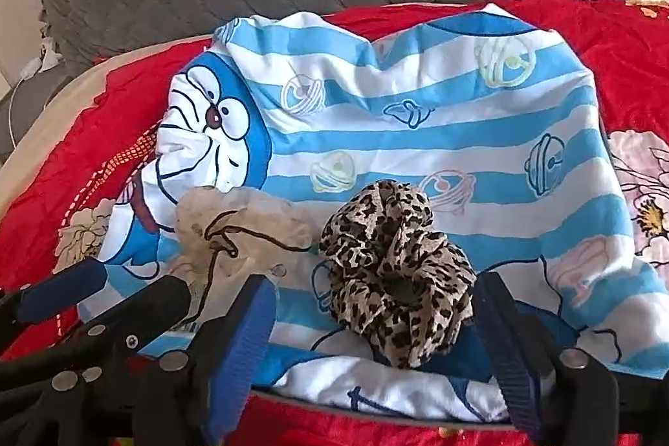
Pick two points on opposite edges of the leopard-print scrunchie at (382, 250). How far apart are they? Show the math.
Real span ≈ 6.7 cm
Edge pixels: (334, 318), (449, 240)
Span in pixels = √((449 − 334)² + (318 − 240)²) = 139 px
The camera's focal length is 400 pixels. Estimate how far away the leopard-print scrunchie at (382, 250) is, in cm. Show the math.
Distance from the camera = focal length × real span / span in pixels = 400 × 6.7 / 139 = 19.3 cm
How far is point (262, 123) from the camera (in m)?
0.305
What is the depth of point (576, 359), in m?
0.071
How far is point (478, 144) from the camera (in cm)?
26.2
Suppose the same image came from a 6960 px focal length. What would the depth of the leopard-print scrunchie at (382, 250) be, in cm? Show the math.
Distance from the camera = focal length × real span / span in pixels = 6960 × 6.7 / 139 = 335.5 cm
